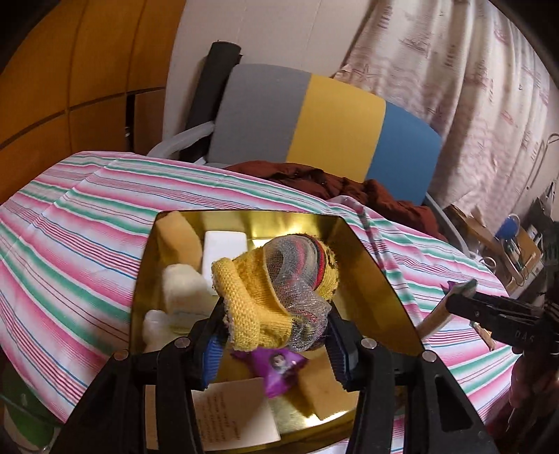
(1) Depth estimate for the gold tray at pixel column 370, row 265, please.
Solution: approximately 10.4 inches
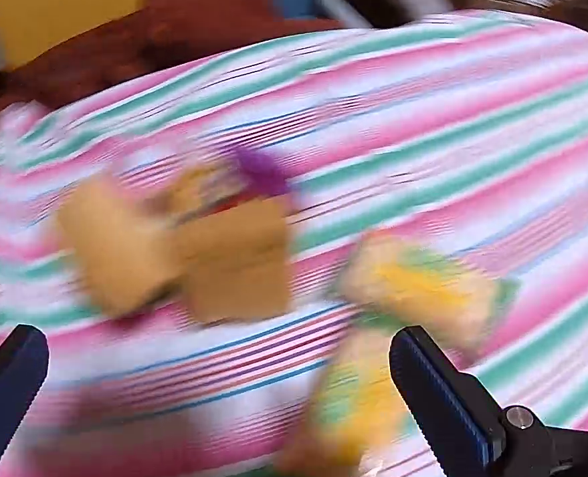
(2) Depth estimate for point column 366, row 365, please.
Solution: approximately 8.2 inches
